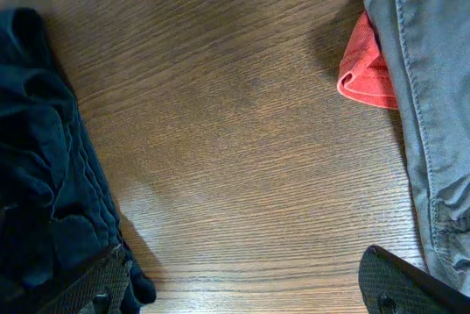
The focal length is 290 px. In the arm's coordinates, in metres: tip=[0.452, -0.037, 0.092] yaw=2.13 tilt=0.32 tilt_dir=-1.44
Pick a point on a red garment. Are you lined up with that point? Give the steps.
Red garment: at (363, 82)
Spot straight below the gripper: (287, 165)
Gap right in the image ≈ 0.039 m
Gap up in the image ≈ 0.055 m
Image right, in the arm's axes = (cos(yaw), sin(yaw)) = (cos(2.13), sin(2.13)) = (-0.531, 0.848)
Image up, in the arm's axes = (-sin(yaw), cos(yaw)) = (-0.848, -0.531)
Move = gap right · image right + gap up · image up = 0.039 · (-0.531, 0.848) + 0.055 · (-0.848, -0.531) = (-0.067, 0.004) m
Goal = tip + move = (0.452, -0.037) + (-0.067, 0.004) = (0.385, -0.033) m
Distance to move = √((-0.067)² + 0.004²) = 0.067 m
Lined up (within 0.02 m)? 0.067 ≥ 0.02, so no
